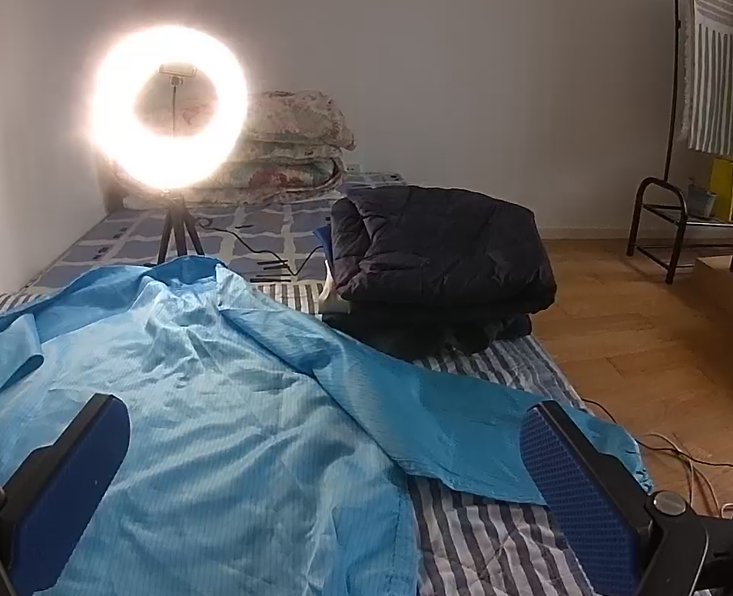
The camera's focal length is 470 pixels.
[INFO] camera depth of the dark folded clothes (meters): 0.622
